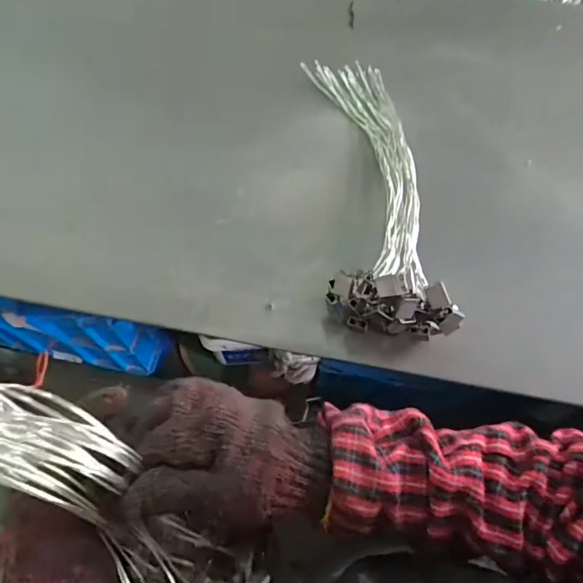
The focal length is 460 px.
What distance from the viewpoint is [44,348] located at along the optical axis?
1.125 metres

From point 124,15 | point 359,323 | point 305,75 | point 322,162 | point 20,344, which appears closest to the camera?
point 359,323

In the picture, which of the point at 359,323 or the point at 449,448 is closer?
the point at 449,448

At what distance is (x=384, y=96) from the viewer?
3.118 ft

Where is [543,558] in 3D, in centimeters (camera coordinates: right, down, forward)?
(15.6, 16.5, 28.6)

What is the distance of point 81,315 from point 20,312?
0.116m

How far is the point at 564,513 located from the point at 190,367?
1266mm

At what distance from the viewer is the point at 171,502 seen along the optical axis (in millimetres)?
268

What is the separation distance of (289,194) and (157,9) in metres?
0.801

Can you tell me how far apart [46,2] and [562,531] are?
1.541 metres

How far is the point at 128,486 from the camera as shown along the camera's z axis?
0.268m

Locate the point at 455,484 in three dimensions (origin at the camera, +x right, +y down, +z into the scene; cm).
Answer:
(10.0, 11.9, 28.4)

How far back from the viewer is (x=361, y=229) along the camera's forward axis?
799 mm

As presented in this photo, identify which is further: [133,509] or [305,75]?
[305,75]

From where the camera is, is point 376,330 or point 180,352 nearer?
point 376,330

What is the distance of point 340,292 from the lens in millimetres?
675

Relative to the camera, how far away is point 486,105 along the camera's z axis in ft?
3.244

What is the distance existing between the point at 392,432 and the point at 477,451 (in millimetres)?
55

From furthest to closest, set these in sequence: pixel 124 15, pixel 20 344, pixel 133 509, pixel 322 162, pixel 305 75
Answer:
pixel 124 15
pixel 20 344
pixel 305 75
pixel 322 162
pixel 133 509

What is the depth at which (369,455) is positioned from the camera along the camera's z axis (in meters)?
0.287

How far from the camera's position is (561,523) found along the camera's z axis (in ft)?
0.933

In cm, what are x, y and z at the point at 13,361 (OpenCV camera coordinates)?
(-82.9, 20.9, 138.3)

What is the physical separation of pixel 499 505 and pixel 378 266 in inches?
16.81
